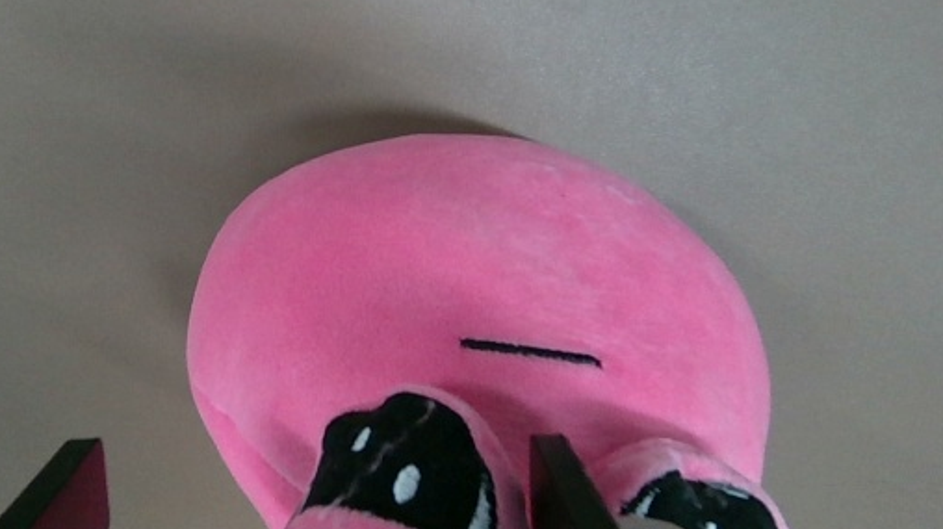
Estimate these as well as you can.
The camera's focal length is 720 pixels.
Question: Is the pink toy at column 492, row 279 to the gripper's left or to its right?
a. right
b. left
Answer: a

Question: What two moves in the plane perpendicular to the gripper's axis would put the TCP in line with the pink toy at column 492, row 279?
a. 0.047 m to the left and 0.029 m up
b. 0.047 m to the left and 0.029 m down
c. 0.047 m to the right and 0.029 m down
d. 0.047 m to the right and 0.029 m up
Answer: d

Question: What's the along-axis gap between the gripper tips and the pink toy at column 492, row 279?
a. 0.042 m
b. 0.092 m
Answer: a

